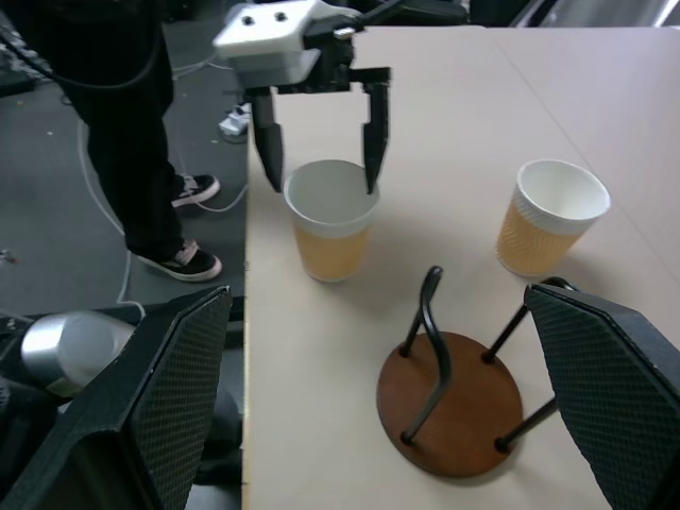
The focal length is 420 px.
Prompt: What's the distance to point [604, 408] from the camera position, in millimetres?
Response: 73 mm.

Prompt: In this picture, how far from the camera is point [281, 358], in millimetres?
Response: Close to 327 mm.

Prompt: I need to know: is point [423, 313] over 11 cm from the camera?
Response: yep

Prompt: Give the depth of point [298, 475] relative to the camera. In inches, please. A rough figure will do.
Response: Depth: 11 in.

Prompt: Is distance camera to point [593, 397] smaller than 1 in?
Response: nope

